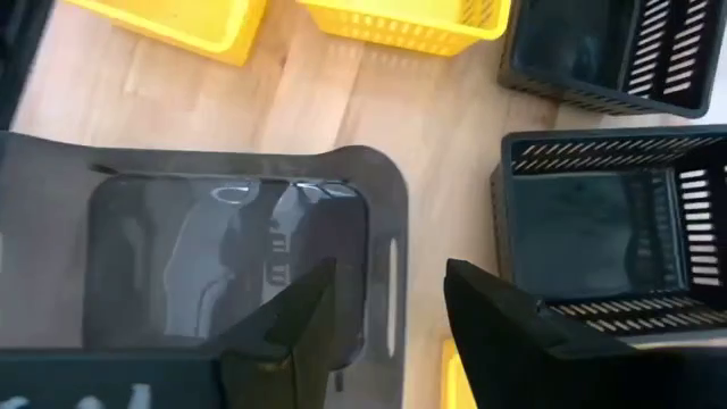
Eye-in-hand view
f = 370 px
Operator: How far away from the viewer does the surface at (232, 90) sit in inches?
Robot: 9.4
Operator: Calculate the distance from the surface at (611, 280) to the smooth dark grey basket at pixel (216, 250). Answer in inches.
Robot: 10.4
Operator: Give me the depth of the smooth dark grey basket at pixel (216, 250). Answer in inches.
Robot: 9.2
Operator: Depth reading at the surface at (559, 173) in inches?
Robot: 9.7
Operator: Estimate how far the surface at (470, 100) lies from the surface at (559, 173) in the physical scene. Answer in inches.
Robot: 3.0
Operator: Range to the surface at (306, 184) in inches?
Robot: 9.4
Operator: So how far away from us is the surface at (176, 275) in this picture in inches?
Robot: 9.1
